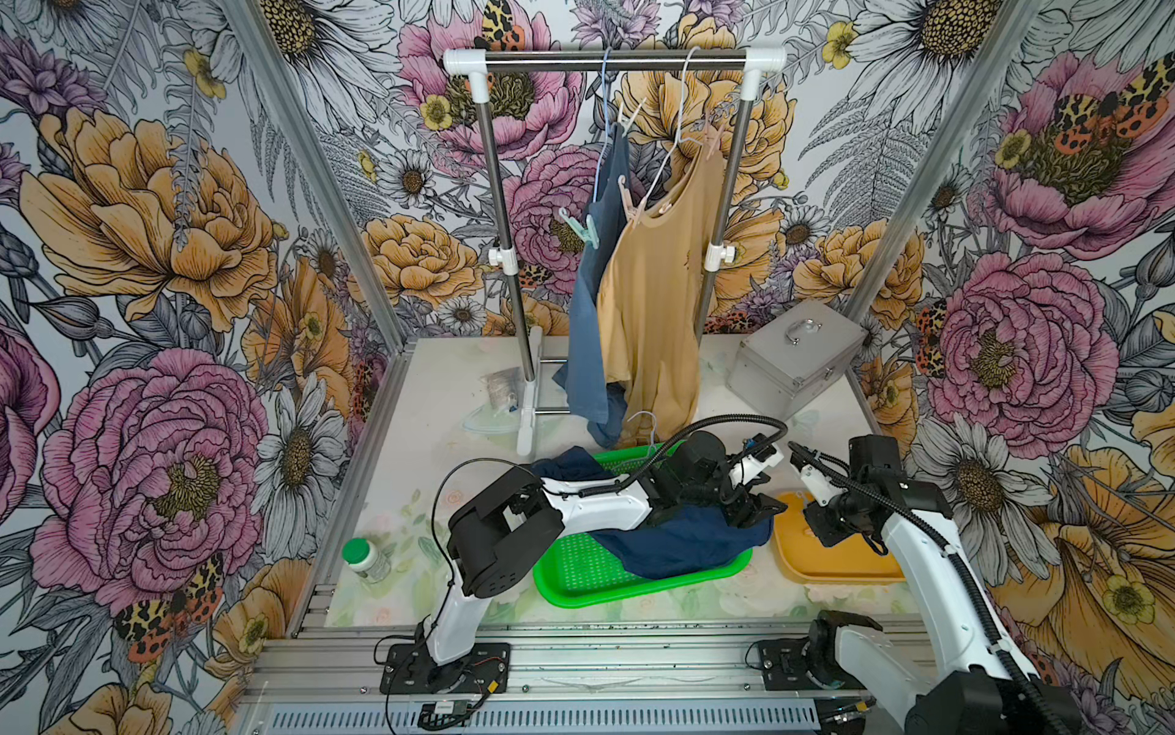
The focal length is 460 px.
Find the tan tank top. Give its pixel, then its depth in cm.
(656, 260), 69.6 cm
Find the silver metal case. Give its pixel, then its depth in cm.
(781, 369), 97.1 cm
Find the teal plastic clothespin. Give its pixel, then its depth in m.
(587, 233), 0.632 m
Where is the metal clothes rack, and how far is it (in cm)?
(755, 64), 59.9 cm
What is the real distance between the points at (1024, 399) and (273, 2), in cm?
133.8
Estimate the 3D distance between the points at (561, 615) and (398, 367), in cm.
75.2
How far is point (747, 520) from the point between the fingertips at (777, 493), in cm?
9.3
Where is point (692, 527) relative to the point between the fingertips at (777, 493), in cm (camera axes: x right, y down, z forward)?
-13.8, 6.5, 2.7
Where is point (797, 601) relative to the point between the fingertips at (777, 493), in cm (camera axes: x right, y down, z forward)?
5.3, 20.2, 4.5
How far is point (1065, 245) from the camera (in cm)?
67.4
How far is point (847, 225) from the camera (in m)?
1.027
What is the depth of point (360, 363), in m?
1.097
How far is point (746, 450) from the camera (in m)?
0.692
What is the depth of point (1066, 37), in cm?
67.1
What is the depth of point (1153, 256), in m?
0.568
